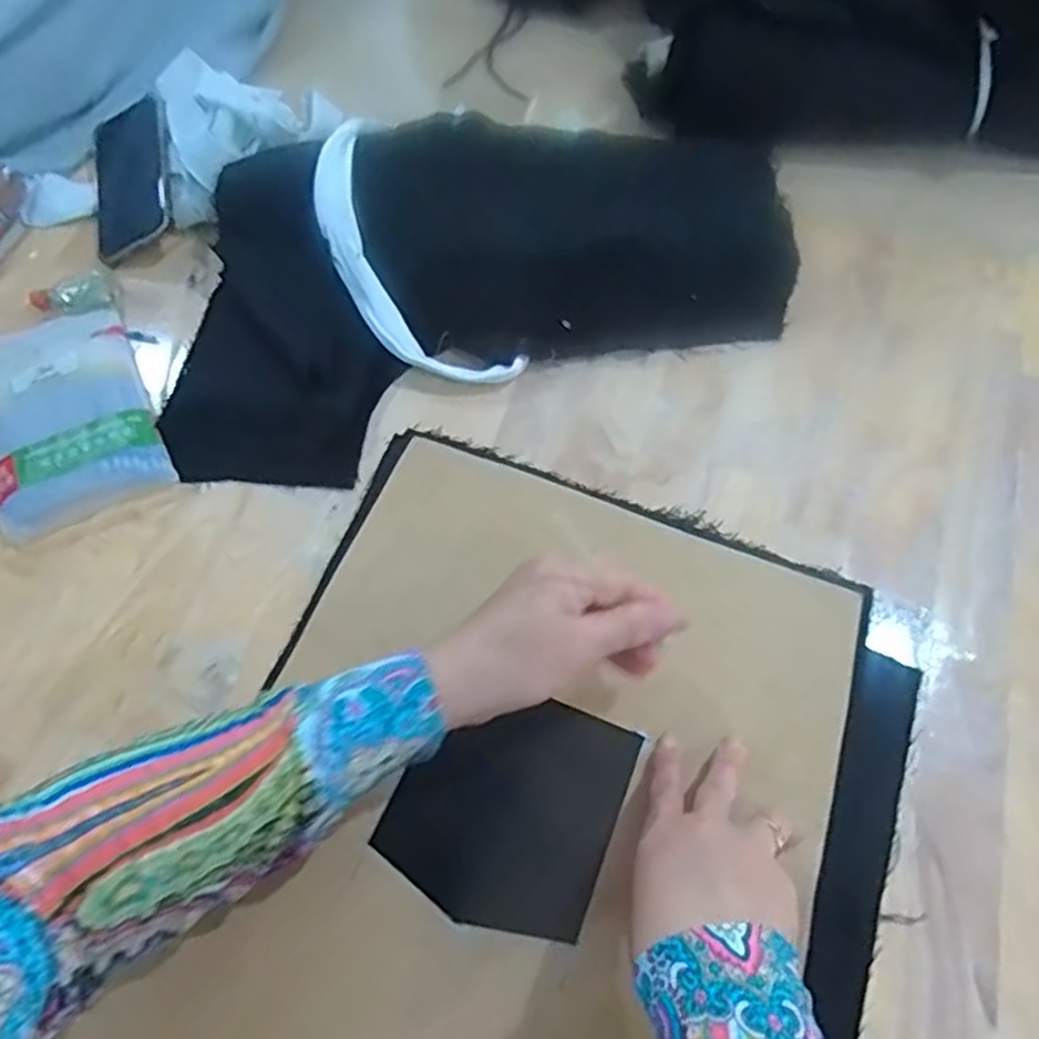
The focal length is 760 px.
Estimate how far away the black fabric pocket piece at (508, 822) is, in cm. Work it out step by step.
Edges: (551, 701), (475, 927)
Physical size ≈ 12.9 cm
Size in the image = sqrt((551 - 475)^2 + (927 - 701)^2) = 238 px
Depth = focal length * physical size / size in the image = 760 * 12.9 / 238 = 41.2 cm
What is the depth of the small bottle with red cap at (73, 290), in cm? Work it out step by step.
Edges: (28, 302), (116, 286)
Physical size ≈ 6.9 cm
Size in the image = sqrt((116 - 28)^2 + (302 - 286)^2) = 89 px
Depth = focal length * physical size / size in the image = 760 * 6.9 / 89 = 58.9 cm
